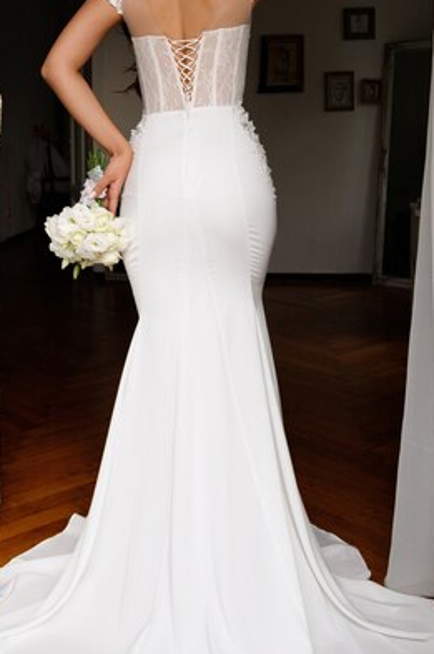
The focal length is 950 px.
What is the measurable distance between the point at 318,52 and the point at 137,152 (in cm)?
557

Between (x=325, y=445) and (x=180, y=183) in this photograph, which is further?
(x=325, y=445)

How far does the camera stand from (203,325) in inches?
81.1

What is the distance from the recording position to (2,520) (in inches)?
109

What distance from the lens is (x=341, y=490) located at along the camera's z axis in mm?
3049

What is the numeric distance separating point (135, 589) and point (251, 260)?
75 centimetres

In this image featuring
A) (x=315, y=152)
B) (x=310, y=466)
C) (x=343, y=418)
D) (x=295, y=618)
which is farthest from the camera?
(x=315, y=152)

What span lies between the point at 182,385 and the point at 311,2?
19.1 feet

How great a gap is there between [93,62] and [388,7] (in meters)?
2.29

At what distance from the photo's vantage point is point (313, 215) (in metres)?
7.48

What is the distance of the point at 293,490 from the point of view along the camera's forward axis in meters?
2.10

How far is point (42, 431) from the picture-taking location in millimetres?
3639

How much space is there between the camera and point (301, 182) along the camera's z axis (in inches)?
293

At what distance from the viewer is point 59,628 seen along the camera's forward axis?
2.04m

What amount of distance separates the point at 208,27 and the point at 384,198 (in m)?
5.50

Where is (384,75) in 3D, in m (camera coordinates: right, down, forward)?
(1.28, -1.92, 7.24)

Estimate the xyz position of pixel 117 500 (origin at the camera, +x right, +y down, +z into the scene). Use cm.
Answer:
(-22, 38, 212)

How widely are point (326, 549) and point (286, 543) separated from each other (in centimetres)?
53

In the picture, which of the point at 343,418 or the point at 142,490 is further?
the point at 343,418

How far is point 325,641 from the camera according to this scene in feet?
6.58

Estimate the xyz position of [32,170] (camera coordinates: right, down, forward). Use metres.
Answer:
(-1.93, -1.64, 9.83)

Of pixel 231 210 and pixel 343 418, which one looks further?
pixel 343 418

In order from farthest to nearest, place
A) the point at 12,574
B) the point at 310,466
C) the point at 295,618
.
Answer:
the point at 310,466
the point at 12,574
the point at 295,618
